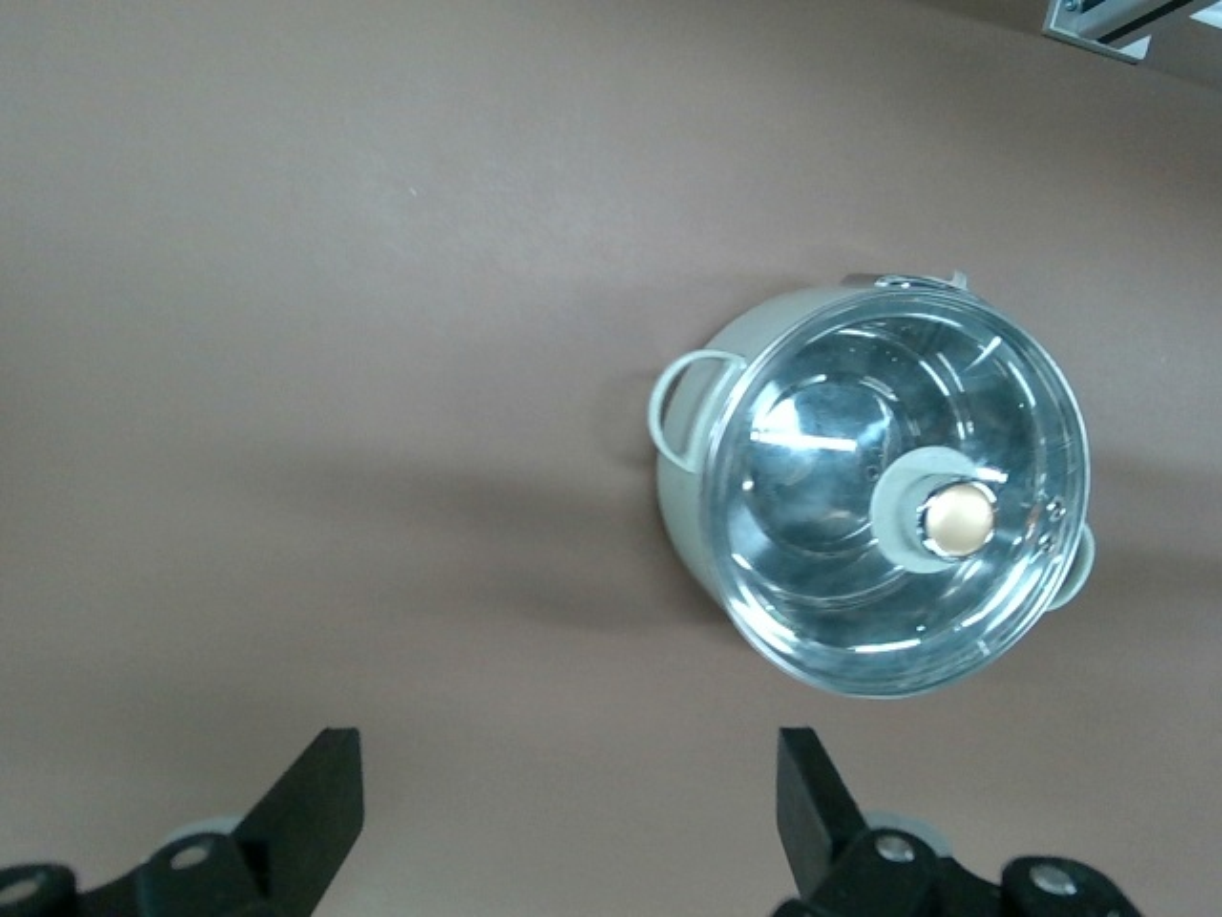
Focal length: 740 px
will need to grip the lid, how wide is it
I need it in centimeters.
24.5
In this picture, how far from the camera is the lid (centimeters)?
39.5
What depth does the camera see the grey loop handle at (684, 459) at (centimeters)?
43.4
